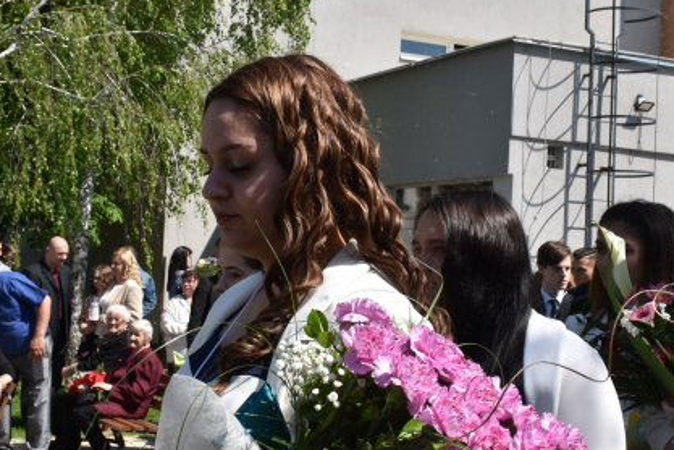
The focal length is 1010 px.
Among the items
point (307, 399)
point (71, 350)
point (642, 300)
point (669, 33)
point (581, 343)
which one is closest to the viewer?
point (307, 399)

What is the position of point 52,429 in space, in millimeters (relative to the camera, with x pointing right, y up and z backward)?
(-2752, -1984, -9933)

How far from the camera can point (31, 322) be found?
975 centimetres

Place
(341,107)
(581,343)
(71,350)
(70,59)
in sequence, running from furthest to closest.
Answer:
1. (71,350)
2. (70,59)
3. (581,343)
4. (341,107)

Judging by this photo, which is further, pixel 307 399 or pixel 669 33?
pixel 669 33

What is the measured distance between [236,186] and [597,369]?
952 mm

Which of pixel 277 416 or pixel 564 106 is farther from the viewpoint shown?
pixel 564 106

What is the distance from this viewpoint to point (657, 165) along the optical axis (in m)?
13.7

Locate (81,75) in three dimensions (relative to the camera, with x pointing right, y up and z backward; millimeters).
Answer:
(-3044, 1787, -12244)

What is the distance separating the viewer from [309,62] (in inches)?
72.9

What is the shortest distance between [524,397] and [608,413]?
180 millimetres

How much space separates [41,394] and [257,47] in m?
7.15

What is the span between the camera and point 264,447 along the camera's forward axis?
4.91 feet

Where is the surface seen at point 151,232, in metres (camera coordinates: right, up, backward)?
(-2.79, -0.11, -15.34)

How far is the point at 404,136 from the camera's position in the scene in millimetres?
14981

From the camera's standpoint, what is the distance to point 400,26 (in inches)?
723

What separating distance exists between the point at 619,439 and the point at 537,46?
1152 centimetres

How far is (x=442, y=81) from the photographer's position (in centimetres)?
1434

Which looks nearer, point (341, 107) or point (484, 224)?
point (341, 107)

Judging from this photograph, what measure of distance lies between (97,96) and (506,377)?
10767 millimetres

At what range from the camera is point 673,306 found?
107 inches

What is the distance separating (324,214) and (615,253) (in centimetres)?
104

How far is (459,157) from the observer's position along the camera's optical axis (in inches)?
548
